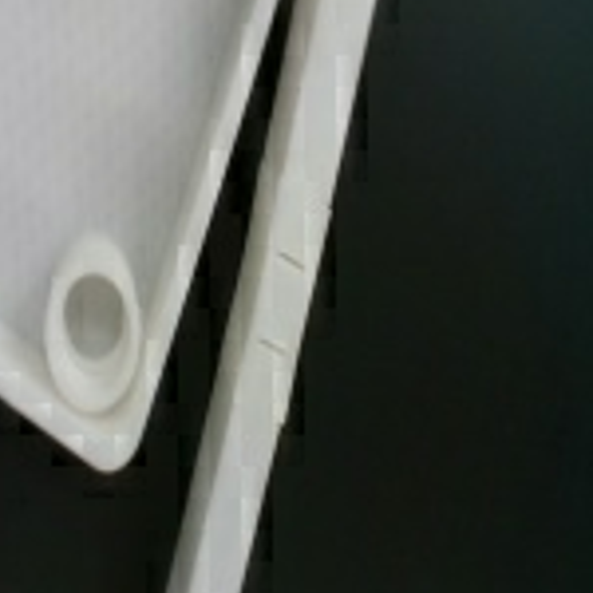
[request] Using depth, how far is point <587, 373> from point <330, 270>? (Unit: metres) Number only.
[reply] 0.138
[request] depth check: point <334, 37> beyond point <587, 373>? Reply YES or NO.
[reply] NO
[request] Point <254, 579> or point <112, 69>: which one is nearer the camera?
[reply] point <112, 69>
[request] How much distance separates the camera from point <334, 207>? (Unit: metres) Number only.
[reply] 0.267
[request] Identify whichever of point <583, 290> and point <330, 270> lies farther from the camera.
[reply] point <583, 290>
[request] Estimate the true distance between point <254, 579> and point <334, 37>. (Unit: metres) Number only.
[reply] 0.138
